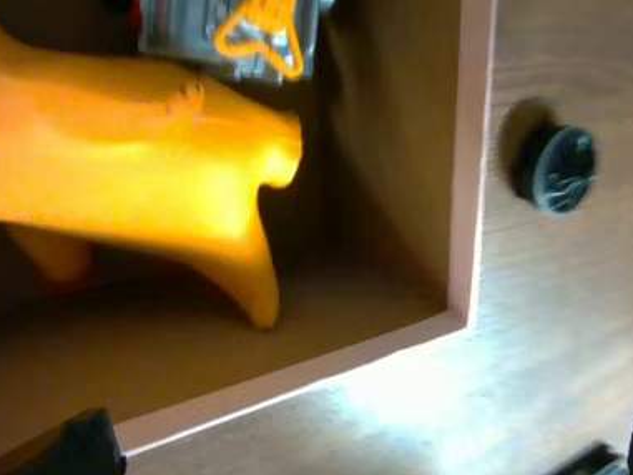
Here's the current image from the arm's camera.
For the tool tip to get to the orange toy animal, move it 7 centimetres left, 3 centimetres up and 7 centimetres forward.
